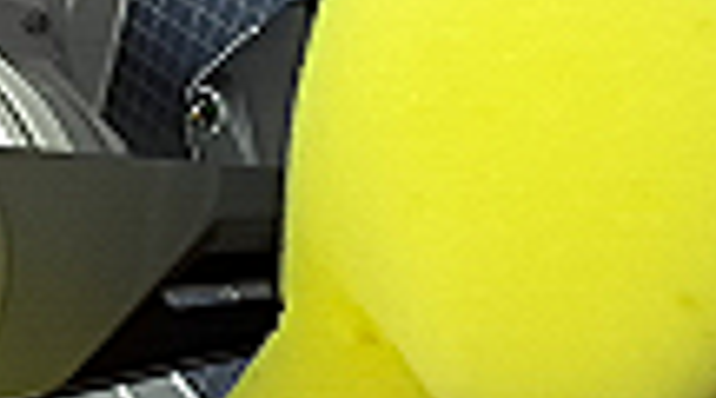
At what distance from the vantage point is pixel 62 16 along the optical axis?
3.829ft

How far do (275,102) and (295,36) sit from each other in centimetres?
7.4

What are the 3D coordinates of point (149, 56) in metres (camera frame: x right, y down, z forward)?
(-0.429, -0.296, 1.215)

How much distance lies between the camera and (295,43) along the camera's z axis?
60.2cm

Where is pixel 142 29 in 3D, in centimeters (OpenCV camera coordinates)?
(-44.4, -35.2, 121.5)

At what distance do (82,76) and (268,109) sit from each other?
82.6 centimetres

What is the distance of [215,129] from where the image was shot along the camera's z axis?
0.673 metres

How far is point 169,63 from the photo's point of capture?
117.8 centimetres

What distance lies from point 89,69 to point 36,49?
0.140 m

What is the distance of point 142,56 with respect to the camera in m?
1.227

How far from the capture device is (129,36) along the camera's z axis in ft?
4.093

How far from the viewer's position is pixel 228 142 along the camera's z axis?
670 mm

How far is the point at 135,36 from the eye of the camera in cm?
123.0

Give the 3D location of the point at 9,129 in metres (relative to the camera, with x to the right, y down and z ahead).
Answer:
(-0.400, -0.081, 0.694)

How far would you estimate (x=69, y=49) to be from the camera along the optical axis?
121.6 centimetres
